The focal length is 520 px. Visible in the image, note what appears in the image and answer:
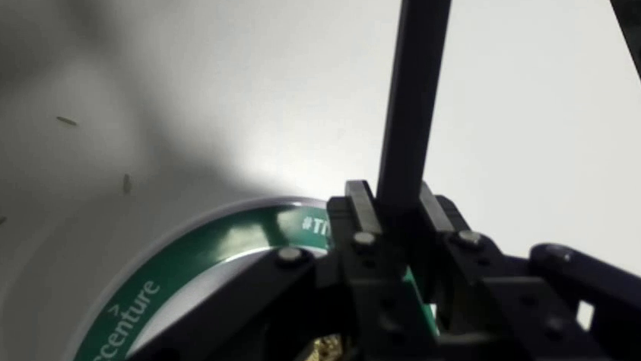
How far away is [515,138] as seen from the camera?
32.3 cm

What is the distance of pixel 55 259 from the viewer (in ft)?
0.69

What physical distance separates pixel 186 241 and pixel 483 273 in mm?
108

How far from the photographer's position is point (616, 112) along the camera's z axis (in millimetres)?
364

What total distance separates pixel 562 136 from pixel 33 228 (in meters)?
0.31

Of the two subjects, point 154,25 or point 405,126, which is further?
point 154,25

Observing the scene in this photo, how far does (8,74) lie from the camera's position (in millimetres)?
195

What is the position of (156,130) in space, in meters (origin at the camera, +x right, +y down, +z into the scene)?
(-0.072, -0.022, 0.223)

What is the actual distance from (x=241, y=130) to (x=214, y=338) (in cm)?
15.7

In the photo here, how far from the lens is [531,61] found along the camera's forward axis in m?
0.32

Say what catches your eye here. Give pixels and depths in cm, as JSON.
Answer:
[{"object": "slim black spoon", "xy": [421, 38], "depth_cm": 13.2}]

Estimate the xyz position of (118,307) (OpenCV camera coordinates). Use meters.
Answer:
(-0.069, 0.043, 0.176)

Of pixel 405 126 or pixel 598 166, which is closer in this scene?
pixel 405 126

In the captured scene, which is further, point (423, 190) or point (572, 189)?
point (572, 189)

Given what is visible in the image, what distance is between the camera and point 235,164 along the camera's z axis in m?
0.24

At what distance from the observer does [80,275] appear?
0.21 metres

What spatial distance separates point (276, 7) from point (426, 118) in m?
0.13

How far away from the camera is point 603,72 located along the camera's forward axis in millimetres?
356
